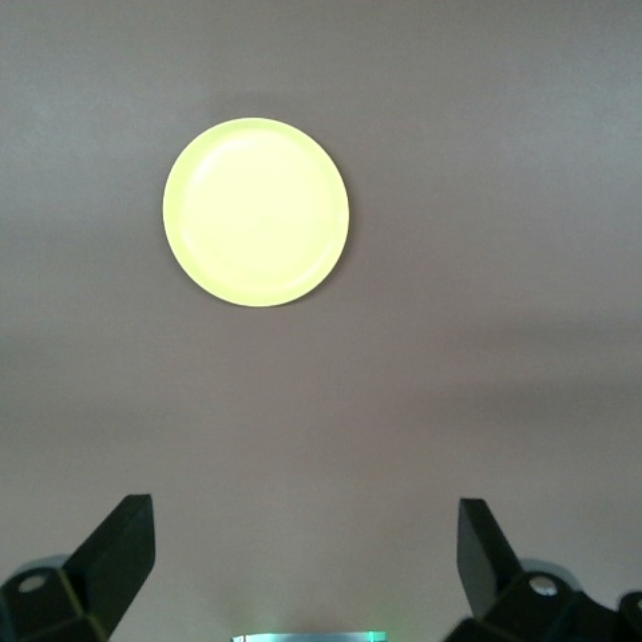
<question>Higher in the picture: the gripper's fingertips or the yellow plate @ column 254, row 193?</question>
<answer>the yellow plate @ column 254, row 193</answer>
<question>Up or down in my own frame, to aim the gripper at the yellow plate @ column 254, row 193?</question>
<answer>up</answer>
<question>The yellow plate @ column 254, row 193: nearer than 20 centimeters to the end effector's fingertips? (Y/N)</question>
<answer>N</answer>
